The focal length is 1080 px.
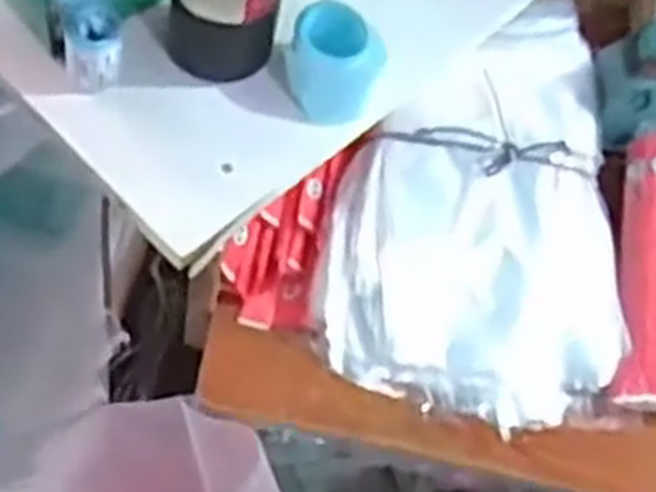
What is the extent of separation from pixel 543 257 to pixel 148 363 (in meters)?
0.525

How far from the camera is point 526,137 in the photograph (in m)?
0.928

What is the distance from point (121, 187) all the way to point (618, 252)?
0.414 metres

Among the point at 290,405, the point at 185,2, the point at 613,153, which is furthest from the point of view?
the point at 613,153

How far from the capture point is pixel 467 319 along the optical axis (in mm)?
860

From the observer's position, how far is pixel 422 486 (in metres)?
1.318

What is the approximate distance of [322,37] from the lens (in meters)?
0.792

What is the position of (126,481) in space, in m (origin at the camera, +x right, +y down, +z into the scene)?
(-0.160, 0.187, 0.856)

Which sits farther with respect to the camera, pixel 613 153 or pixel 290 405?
pixel 613 153

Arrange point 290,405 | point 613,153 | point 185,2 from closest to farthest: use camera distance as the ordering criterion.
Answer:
1. point 185,2
2. point 290,405
3. point 613,153

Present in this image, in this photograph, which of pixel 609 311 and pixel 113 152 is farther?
pixel 609 311

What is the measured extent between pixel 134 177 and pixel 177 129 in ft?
0.181

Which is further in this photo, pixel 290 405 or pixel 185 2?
pixel 290 405

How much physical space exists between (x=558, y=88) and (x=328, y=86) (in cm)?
24.7

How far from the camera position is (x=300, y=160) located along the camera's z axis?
797 mm

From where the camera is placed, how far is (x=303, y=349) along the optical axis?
2.789ft

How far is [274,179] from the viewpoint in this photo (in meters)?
0.788

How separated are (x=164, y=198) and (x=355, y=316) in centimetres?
18.2

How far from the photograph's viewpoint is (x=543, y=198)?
904mm

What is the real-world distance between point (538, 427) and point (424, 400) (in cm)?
8.7

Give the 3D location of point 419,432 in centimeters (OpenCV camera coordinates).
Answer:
(6.6, 13.8, 83.1)

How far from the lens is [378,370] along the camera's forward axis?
0.847 m

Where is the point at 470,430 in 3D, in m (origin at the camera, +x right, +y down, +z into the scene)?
(0.104, 0.137, 0.841)
